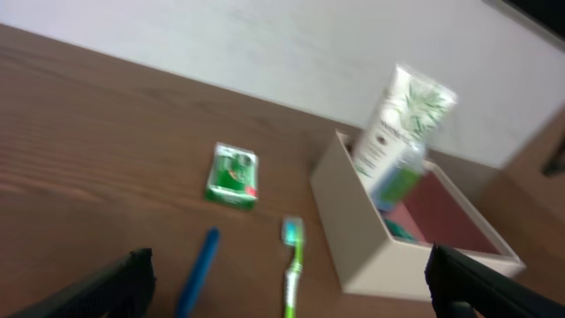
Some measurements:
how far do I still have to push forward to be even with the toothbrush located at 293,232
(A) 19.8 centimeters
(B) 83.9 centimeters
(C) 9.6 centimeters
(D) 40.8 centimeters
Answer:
A
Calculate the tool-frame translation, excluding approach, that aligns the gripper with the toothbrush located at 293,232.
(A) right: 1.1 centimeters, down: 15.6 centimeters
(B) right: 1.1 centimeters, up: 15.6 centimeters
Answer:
A
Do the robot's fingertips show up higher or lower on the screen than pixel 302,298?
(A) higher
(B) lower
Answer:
A
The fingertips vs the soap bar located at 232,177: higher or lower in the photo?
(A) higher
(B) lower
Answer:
B
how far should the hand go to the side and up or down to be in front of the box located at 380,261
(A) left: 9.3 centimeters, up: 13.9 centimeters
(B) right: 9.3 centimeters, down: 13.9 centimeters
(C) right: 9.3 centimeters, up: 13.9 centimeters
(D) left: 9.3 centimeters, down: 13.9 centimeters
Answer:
B
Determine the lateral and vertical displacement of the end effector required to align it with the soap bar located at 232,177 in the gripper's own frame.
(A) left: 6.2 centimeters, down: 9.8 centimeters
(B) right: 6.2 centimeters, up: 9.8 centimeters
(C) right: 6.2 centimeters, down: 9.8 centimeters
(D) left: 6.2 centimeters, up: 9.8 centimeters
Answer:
A
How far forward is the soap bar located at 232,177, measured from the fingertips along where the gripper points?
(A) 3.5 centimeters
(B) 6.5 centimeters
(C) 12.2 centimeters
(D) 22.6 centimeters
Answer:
D
